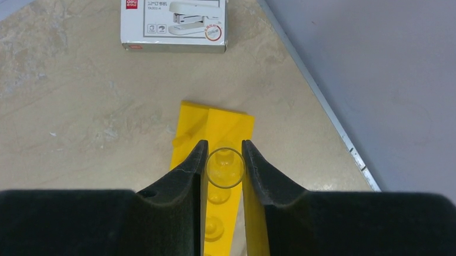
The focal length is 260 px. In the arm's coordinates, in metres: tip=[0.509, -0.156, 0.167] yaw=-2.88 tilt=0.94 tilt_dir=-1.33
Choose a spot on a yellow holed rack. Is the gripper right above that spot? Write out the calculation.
Yellow holed rack: pixel (220, 126)
Going straight down, the gripper lands at: (224, 140)
Error right in the picture ≈ -0.003 m
Error up in the picture ≈ 0.011 m
Picture right, in the arm's axes = (cos(yaw), sin(yaw)) = (cos(-2.88), sin(-2.88)) = (-0.966, -0.259)
Picture up, in the arm's axes = (-sin(yaw), cos(yaw)) = (0.259, -0.966)
Move = error right × picture right + error up × picture up = -0.003 × (-0.966, -0.259) + 0.011 × (0.259, -0.966) = (0.006, -0.010) m
Target = tip + move = (0.509, -0.156) + (0.006, -0.010) = (0.515, -0.166) m
Length of the move = √(0.006² + (-0.010)²) = 0.012 m
Lined up (within 0.02 m)? 0.012 < 0.02, so yes
